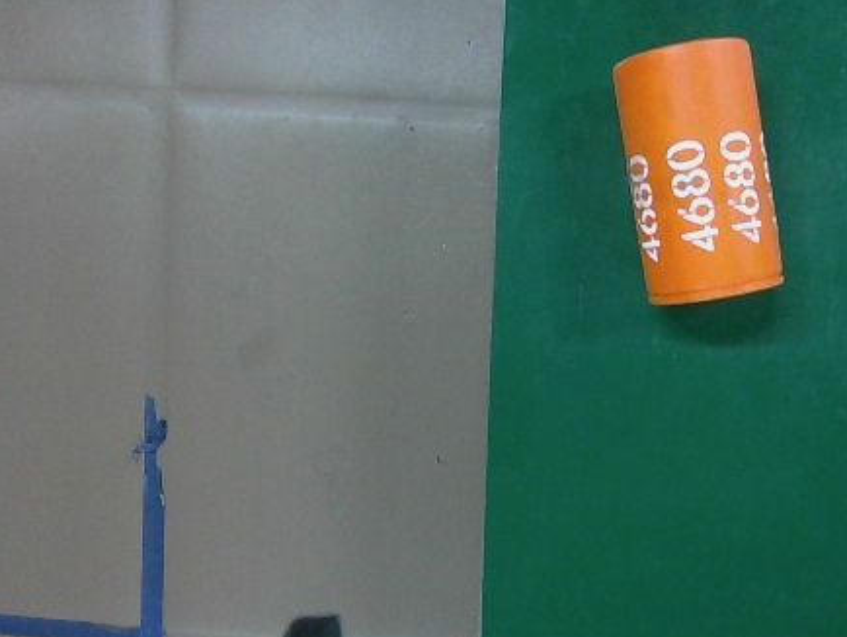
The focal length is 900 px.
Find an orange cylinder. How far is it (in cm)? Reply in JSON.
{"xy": [701, 188], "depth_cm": 29.1}
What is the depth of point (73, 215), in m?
0.403
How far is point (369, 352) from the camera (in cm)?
40.0
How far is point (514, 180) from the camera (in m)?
0.320
